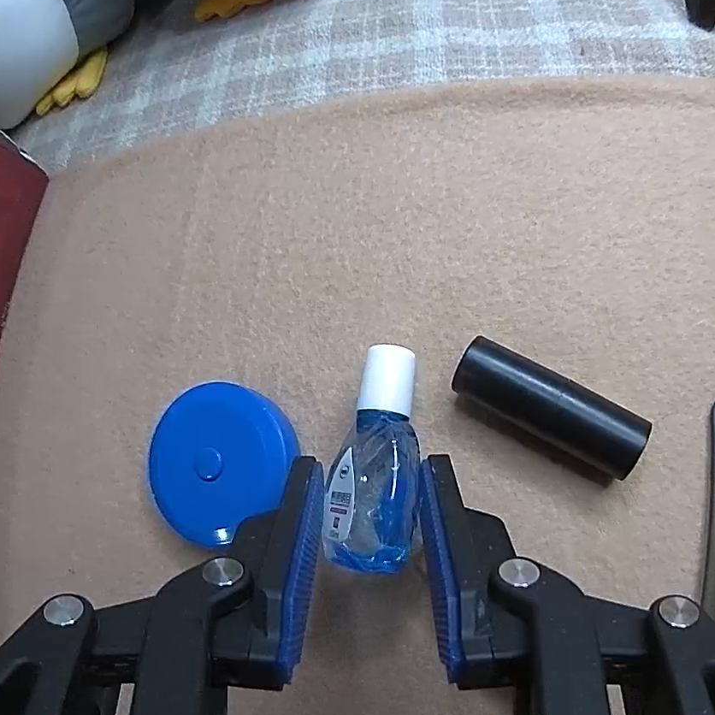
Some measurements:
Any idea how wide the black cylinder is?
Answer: about 1.6 cm
